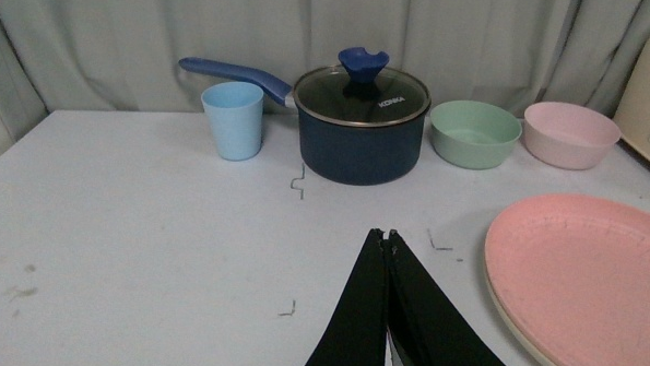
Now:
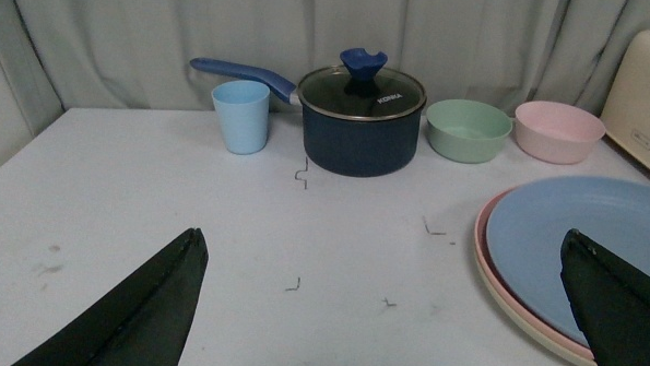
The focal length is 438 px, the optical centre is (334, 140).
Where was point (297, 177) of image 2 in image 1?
[293, 186]
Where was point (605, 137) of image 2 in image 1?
[620, 141]
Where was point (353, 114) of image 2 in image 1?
[352, 119]
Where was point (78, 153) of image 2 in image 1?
[60, 160]
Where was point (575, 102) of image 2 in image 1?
[587, 101]
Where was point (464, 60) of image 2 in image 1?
[470, 59]
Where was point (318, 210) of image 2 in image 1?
[315, 223]
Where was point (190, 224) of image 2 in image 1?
[178, 240]
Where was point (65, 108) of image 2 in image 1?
[48, 110]
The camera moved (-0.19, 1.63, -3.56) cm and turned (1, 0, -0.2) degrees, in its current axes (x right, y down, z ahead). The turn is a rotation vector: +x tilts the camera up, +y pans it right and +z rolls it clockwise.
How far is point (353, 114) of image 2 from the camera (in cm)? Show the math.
Same point in image 1: (352, 119)
Lens distortion: small
Corrected for the turn = (352, 119) rotated by (-1, 0, 0.2) degrees = (352, 127)
Disparity in y = 127 - 114 = 13 px
Pixels from centre = 127 - 140 = -13 px
Depth = (focal length * move down - pixels from centre * move ahead) / disparity = (438 * 1.63 - (-13) * (-3.56)) / 13 = (713.94 - 46.28) / 13 = 667.66 / 13 = 51.4 cm
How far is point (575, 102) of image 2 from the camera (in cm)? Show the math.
Same point in image 1: (587, 101)
Lens distortion: small
Corrected for the turn = (587, 101) rotated by (-1, 0, 0.2) degrees = (587, 110)
Disparity in x = 587 - 575 = 12 px
Pixels from centre = 587 - 334 = 253 px
Depth = (focal length * move right - pixels from centre * move ahead) / disparity = (438 * (-0.19) - 253 * (-3.56)) / 12 = (-83.22 - (-900.68)) / 12 = 817.46 / 12 = 68.1 cm
